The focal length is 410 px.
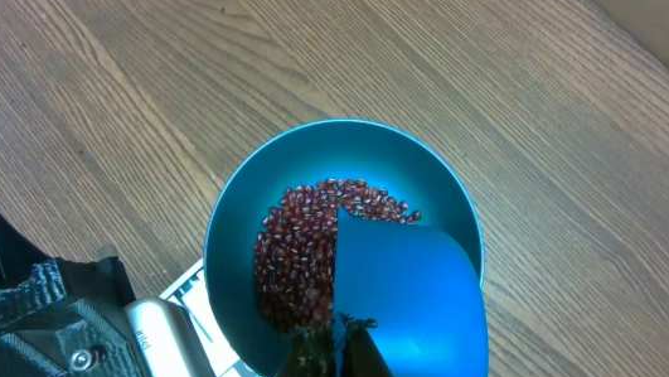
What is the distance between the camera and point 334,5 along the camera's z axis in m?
0.388

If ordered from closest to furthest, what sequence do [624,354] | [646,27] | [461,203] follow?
[461,203] < [624,354] < [646,27]

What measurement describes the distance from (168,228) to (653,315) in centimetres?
41.1

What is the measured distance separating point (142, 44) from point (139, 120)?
0.245 ft

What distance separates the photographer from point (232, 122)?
1.208ft

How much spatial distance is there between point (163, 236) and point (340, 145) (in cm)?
18.0

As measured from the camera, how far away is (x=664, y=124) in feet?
1.166

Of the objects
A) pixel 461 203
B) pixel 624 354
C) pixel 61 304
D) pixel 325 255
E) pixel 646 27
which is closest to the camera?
pixel 61 304

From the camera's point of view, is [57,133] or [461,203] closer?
[461,203]

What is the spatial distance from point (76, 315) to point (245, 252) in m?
0.183

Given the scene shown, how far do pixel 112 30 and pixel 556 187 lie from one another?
43.0 centimetres

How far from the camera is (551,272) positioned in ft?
1.094

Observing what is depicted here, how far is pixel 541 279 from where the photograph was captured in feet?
1.091

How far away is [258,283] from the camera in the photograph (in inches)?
11.29

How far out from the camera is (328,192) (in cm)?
30.3

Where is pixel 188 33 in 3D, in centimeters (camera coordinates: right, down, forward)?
(-13.7, -14.5, 38.7)

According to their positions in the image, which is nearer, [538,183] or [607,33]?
[538,183]

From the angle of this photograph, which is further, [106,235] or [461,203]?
[106,235]

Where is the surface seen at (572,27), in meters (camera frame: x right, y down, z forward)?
(0.223, -0.151, 0.376)

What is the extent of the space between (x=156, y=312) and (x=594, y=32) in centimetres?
43.1

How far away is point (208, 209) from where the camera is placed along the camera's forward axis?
0.353 metres

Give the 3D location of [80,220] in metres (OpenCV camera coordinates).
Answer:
(-0.220, 0.027, 0.356)

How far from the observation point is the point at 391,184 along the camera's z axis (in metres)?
0.301
